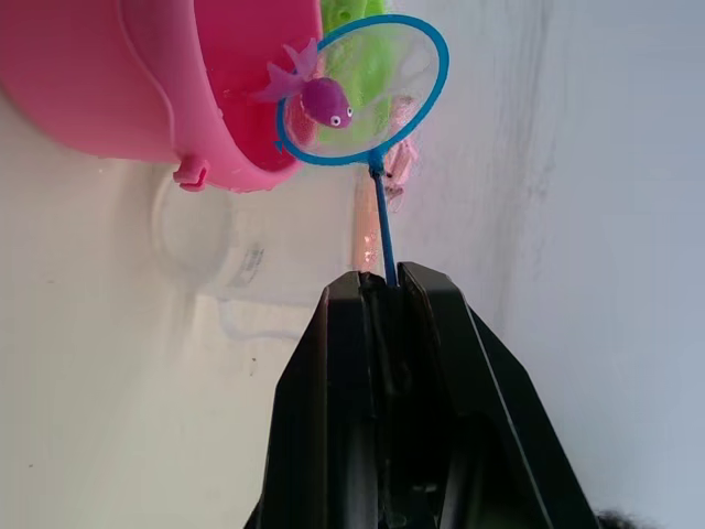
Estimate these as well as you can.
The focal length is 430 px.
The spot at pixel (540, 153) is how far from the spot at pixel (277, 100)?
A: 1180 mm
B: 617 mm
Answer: B
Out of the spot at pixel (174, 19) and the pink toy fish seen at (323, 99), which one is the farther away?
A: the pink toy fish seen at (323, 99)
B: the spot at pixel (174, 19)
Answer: A
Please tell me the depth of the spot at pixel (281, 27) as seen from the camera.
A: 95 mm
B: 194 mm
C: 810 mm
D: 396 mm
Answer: B
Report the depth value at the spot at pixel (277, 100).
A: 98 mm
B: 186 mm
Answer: B
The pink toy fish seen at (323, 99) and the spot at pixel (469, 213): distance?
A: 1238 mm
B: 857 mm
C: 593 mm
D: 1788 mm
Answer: C
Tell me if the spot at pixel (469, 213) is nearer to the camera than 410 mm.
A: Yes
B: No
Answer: B
